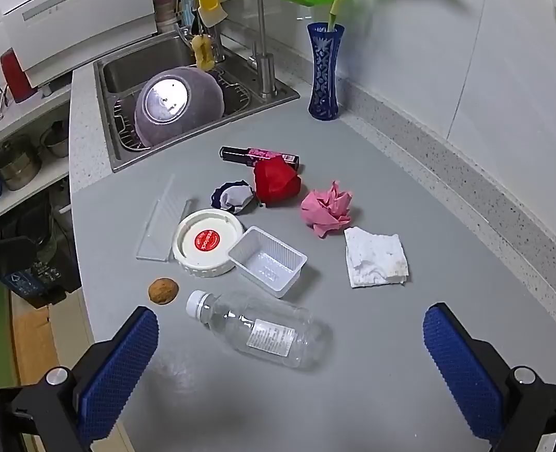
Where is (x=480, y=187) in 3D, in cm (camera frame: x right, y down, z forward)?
(29.0, -5.5, 38.9)

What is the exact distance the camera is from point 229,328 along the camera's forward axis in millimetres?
338

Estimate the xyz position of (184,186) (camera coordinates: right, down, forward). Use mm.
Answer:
(-145, -62, 479)

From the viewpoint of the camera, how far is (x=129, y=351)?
0.285ft

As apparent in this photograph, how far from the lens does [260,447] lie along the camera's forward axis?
25.7 centimetres

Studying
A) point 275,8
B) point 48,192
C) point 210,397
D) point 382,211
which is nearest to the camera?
point 210,397

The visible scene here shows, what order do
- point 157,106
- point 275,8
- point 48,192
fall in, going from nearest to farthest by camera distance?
point 157,106
point 275,8
point 48,192

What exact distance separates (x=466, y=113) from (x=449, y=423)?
0.39 meters

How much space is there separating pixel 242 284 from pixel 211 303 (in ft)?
0.20

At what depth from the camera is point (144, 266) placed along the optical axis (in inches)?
15.44

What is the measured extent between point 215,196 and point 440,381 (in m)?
0.36

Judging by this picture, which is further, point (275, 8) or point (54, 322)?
point (54, 322)

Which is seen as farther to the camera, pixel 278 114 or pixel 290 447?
pixel 278 114

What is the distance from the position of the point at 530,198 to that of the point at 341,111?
1.262ft

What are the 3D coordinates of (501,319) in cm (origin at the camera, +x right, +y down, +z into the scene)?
(27.5, 11.8, 31.1)

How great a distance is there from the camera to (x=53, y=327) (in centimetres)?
118.5

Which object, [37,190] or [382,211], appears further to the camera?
[37,190]

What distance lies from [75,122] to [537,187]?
3.063ft

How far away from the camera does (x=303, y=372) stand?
0.997ft

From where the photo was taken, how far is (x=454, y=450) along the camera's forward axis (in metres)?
0.23

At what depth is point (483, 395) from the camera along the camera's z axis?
0.07m

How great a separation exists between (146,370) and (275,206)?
0.27m

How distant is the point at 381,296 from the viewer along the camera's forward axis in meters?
0.35
